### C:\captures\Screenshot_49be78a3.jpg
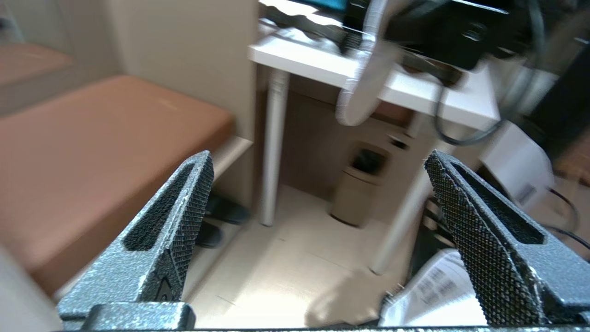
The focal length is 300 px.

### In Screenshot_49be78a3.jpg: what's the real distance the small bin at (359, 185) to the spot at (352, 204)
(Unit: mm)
114 millimetres

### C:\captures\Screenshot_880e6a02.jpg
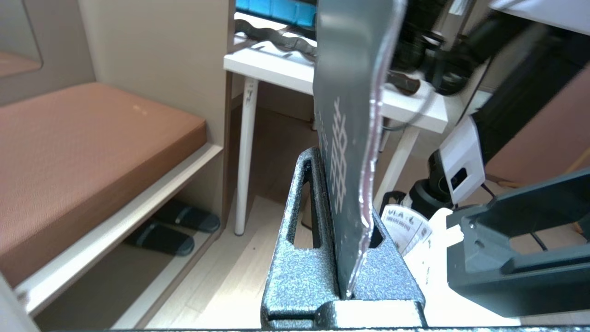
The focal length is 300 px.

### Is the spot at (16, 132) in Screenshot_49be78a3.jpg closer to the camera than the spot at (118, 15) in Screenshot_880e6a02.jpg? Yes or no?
yes

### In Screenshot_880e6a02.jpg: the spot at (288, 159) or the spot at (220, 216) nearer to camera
the spot at (220, 216)

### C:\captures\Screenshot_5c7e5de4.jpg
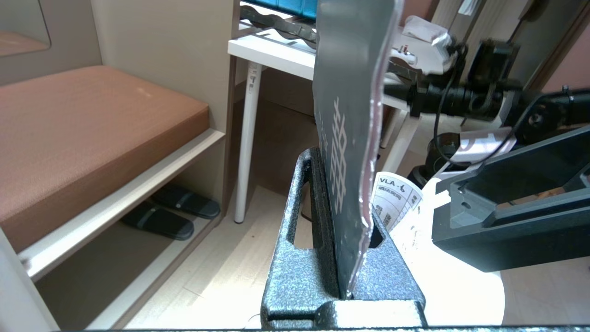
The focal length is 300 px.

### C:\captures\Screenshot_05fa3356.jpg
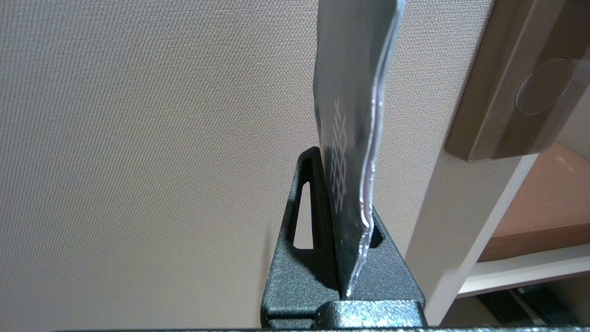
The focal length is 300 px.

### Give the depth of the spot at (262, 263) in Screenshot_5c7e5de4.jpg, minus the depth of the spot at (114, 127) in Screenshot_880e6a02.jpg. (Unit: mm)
309 millimetres

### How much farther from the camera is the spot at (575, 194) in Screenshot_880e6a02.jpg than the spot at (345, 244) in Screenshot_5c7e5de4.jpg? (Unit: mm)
155 millimetres

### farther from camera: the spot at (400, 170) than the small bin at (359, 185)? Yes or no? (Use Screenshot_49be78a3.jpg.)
yes

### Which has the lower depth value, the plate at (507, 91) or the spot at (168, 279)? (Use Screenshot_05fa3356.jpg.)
the plate at (507, 91)

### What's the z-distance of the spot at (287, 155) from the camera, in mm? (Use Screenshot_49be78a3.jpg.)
1583 millimetres

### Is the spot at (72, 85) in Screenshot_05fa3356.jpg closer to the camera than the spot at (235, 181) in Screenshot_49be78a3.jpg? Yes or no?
yes

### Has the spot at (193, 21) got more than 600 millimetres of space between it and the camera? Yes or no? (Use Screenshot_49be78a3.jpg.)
yes

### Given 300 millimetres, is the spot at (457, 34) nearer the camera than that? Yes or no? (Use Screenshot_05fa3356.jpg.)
yes

